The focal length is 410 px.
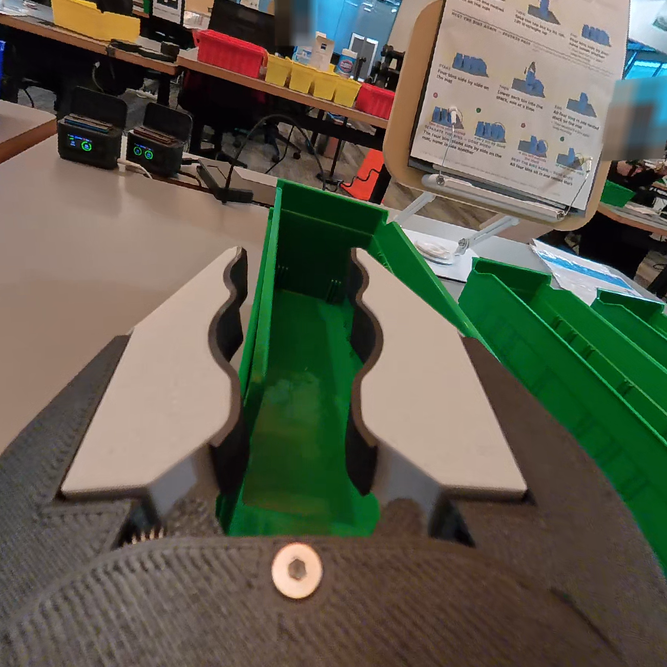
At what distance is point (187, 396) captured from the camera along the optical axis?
3.07 inches

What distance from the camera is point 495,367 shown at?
90 millimetres

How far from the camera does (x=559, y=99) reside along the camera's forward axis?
552mm

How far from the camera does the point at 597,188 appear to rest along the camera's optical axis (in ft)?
1.982

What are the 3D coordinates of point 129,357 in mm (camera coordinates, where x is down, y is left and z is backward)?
(4, 43, -85)

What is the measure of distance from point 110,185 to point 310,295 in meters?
0.338

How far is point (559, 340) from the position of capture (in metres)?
0.343

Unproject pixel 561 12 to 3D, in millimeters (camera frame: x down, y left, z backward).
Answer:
(-442, -308, -537)

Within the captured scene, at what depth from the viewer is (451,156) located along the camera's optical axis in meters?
0.528

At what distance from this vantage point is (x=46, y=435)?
7.0 centimetres

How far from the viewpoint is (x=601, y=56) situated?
1.841ft

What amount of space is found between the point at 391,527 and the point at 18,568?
5.0cm

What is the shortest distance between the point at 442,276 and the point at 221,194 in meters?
0.358

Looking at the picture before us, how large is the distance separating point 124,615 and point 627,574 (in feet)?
0.205

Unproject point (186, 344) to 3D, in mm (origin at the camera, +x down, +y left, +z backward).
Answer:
(1, 33, -89)

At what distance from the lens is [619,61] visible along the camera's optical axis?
0.570 metres
